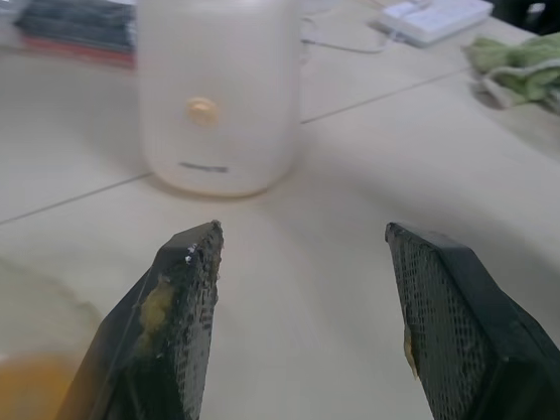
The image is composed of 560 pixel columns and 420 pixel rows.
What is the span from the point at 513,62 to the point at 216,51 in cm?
38.8

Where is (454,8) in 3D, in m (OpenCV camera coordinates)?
(0.267, -0.309, 0.607)

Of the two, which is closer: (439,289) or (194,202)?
(439,289)

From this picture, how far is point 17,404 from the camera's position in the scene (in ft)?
0.658

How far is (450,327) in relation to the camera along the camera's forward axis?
0.228ft

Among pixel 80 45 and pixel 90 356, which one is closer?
pixel 90 356

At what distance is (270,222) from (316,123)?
14.9 cm

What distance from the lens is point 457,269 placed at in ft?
0.234

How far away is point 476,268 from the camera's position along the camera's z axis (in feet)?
0.235

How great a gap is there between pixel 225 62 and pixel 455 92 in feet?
1.084

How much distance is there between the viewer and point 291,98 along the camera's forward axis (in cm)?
31.6

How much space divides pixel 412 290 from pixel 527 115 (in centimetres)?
46.3

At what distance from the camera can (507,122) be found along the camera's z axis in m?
0.442

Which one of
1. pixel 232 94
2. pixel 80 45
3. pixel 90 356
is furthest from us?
pixel 80 45

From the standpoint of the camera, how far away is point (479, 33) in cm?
58.8

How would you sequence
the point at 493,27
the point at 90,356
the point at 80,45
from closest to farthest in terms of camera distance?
the point at 90,356, the point at 80,45, the point at 493,27

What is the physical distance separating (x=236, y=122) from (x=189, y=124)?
0.112 ft

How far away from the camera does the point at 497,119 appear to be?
1.459 feet

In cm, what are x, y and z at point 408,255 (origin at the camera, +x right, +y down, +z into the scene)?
(2.9, 1.0, 9.0)

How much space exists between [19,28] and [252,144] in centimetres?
37.3

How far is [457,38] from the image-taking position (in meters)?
0.577

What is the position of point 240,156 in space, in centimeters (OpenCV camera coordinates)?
(-3.1, -4.2, 31.0)

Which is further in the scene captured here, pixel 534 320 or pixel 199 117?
pixel 199 117
